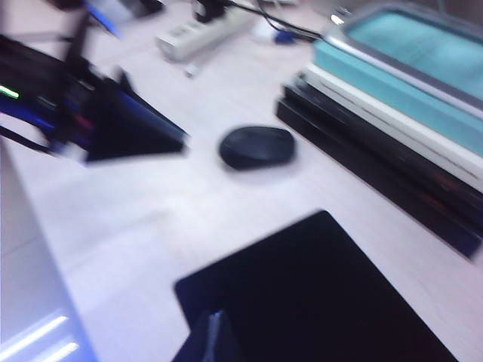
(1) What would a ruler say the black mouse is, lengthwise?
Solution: Best guess, 9.2 centimeters.
